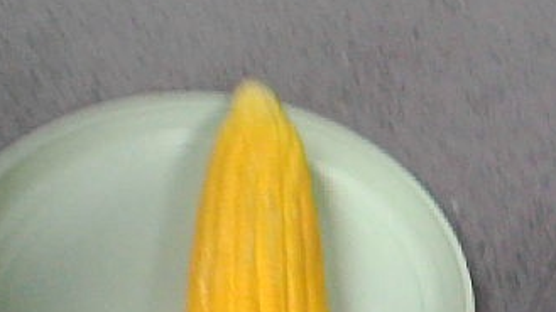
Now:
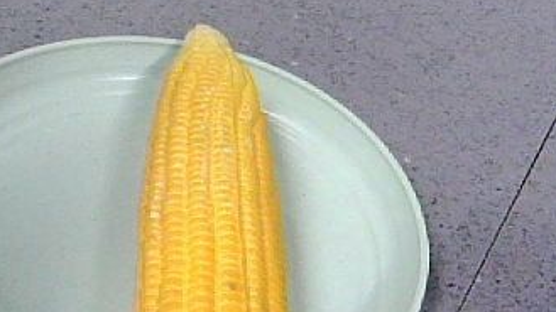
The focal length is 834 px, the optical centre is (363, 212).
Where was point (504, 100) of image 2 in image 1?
[555, 137]
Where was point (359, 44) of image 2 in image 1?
[407, 84]
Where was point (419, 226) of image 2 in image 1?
[465, 281]
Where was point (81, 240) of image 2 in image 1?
[134, 301]
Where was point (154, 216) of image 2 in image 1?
[200, 284]
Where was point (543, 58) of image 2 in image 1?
out of view
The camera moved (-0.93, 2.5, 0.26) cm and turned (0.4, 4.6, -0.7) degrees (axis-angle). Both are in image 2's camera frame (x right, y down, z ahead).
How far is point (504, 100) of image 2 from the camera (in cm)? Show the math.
Same point in image 1: (555, 137)
Lens distortion: small
Without the rotation = (555, 137) rotated by (-0.4, -4.6, 0.7) degrees = (486, 146)
Disparity in y = 146 - 100 = 46 px
Pixels from centre = 146 - 212 = -66 px
Depth = (focal length · move down - pixels from centre · move ahead) / disparity = (834 · 2.5 - (-66) · 0.26) / 46 = (2085 - (-17.16)) / 46 = 2102.16 / 46 = 45.7 cm
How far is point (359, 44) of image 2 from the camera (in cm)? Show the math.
Same point in image 1: (407, 84)
Lens distortion: small
Without the rotation = (407, 84) rotated by (-0.4, -4.6, 0.7) degrees = (342, 90)
Disparity in y = 90 - 44 = 46 px
Pixels from centre = 90 - 212 = -122 px
Depth = (focal length · move down - pixels from centre · move ahead) / disparity = (834 · 2.5 - (-122) · 0.26) / 46 = (2085 - (-31.72)) / 46 = 2116.72 / 46 = 46.0 cm
